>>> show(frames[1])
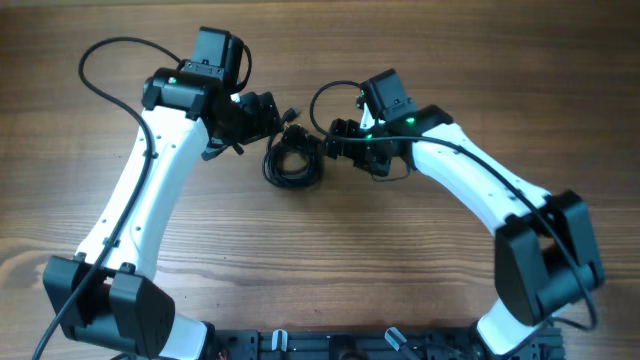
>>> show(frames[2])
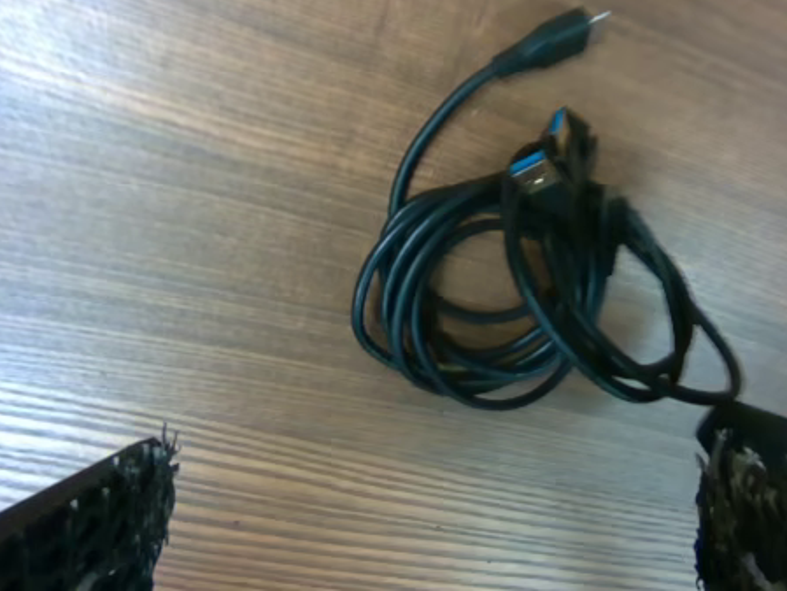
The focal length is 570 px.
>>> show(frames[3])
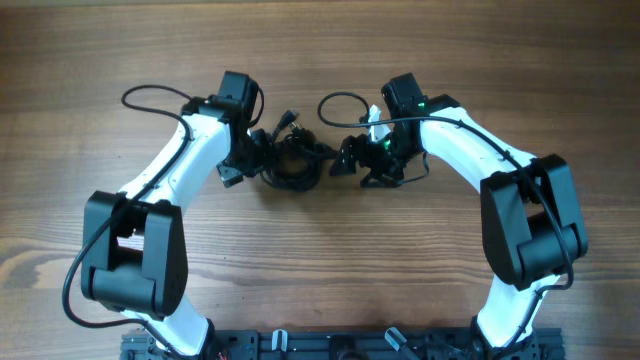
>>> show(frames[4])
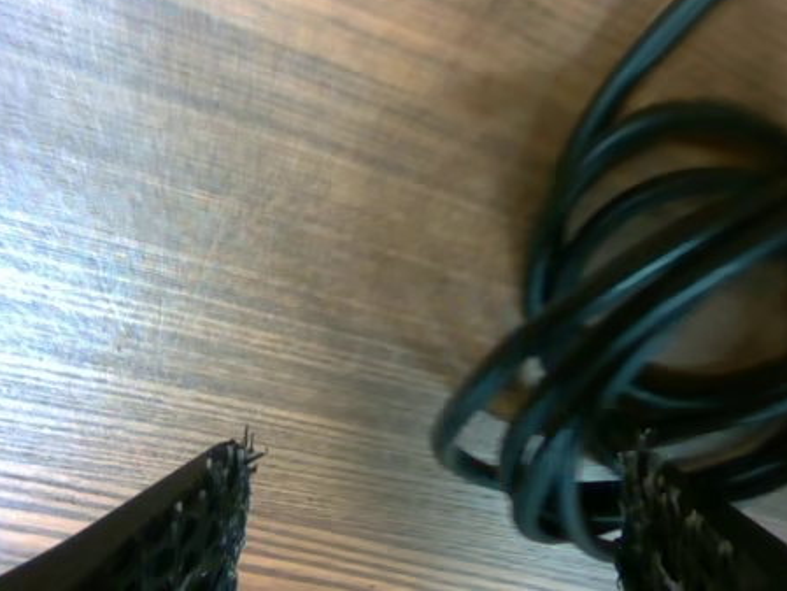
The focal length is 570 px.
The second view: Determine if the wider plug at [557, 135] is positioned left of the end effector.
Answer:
No
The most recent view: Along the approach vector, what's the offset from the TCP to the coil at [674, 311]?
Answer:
0.03 meters
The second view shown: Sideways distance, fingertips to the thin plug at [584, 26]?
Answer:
0.06 meters right
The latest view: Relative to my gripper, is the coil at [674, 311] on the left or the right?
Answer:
Right
